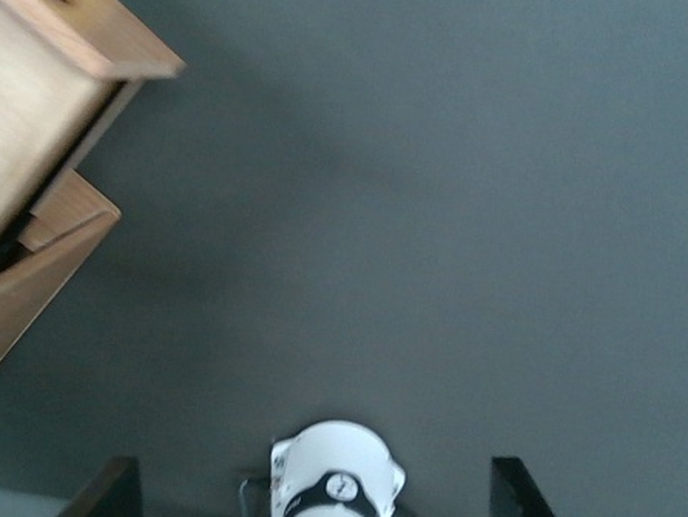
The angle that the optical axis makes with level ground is 68°.
